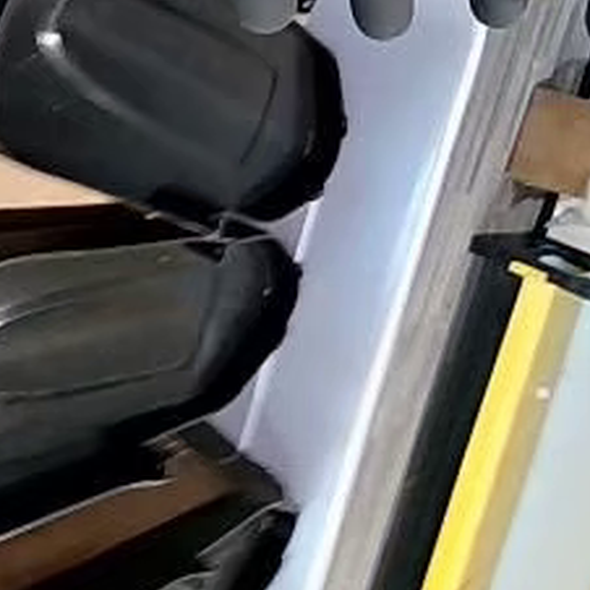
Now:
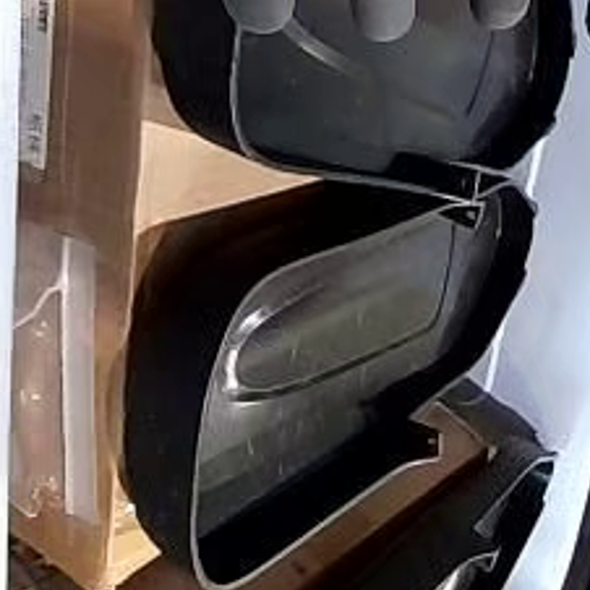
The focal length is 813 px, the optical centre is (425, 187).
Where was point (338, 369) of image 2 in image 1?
[77, 390]
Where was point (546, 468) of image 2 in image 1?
[285, 519]
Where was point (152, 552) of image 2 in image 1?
out of view
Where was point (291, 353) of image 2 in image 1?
[26, 364]
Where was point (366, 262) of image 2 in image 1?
[119, 291]
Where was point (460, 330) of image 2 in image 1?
[215, 376]
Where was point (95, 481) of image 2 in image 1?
out of view
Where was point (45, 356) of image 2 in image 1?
out of view
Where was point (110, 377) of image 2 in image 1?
out of view
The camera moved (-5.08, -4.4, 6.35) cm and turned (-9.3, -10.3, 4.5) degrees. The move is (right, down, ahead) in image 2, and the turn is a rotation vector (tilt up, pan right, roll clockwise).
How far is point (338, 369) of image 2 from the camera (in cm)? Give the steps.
In image 1: (77, 390)
Lens distortion: small
Without the rotation = (77, 390) rotated by (9.3, 10.3, -4.5) degrees = (257, 266)
Shift in y = 266 - 369 = -103 px
Pixels from centre = 266 - 187 = 79 px
Depth = (focal length · move down - pixels from centre · move ahead) / shift = (813 · (-4.4) - 79 · 6.35) / (-103) = (-3577.2 - 501.65) / (-103) = -4078.85 / (-103) = 39.6 cm
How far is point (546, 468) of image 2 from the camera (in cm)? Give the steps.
In image 1: (285, 519)
Lens distortion: small
Without the rotation = (285, 519) rotated by (9.3, 10.3, -4.5) degrees = (456, 374)
Shift in y = 374 - 468 = -94 px
Pixels from centre = 374 - 187 = 187 px
Depth = (focal length · move down - pixels from centre · move ahead) / shift = (813 · (-4.4) - 187 · 6.35) / (-94) = (-3577.2 - 1187.45) / (-94) = -4764.65 / (-94) = 50.7 cm
